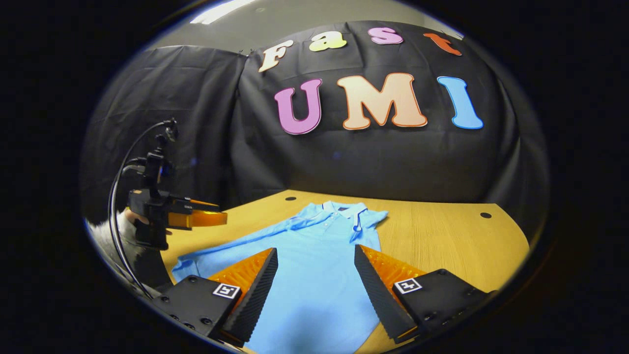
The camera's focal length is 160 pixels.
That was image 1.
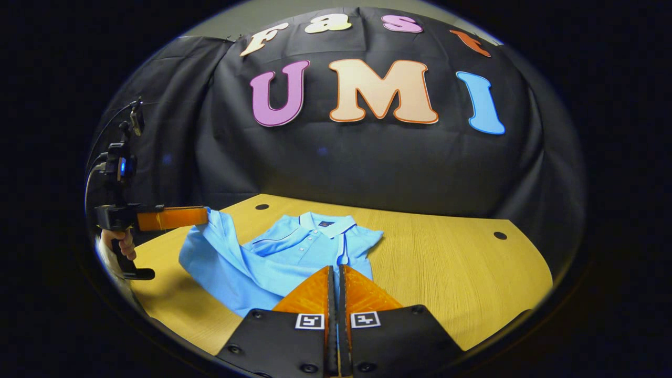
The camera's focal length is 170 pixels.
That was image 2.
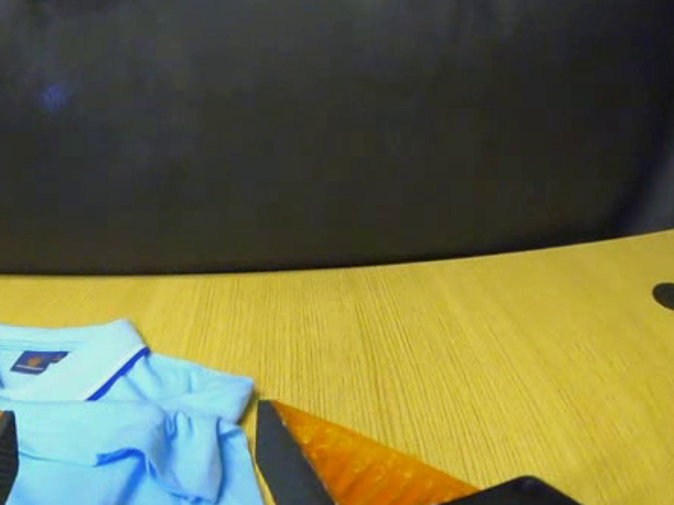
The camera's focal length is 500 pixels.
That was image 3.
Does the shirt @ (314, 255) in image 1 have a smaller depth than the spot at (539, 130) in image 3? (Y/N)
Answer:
Y.
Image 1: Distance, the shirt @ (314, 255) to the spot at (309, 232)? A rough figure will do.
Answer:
106 mm.
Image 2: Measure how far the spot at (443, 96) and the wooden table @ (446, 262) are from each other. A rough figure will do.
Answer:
575 mm.
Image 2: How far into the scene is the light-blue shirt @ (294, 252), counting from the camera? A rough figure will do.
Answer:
340 mm.
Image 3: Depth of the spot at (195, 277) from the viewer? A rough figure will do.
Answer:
474 mm.
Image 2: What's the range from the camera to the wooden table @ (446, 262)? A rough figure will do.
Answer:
277 mm.
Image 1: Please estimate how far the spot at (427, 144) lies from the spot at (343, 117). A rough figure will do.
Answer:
390 mm.
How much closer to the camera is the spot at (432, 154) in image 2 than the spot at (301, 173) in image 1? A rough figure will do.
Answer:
344 mm.
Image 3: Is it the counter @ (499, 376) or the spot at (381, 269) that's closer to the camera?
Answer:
The counter @ (499, 376).
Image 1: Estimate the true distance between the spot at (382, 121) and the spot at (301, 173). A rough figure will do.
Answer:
492 mm.
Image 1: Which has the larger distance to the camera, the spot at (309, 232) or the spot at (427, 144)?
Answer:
The spot at (427, 144).
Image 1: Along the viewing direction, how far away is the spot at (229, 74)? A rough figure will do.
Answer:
737 mm.
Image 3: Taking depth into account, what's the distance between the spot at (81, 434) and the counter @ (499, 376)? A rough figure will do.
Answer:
285 mm.
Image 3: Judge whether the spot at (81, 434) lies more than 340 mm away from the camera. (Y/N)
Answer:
N.
